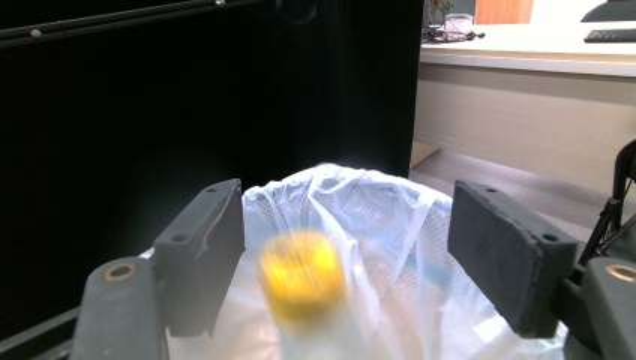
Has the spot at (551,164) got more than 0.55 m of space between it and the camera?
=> Yes
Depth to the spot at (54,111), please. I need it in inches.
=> Depth: 28.4 in.
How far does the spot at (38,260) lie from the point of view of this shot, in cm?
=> Approximately 77.9 cm.
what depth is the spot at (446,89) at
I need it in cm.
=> Around 154.0 cm.
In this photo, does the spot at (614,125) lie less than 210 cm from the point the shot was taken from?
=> Yes
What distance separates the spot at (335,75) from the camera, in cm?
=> It's 116.1 cm away.
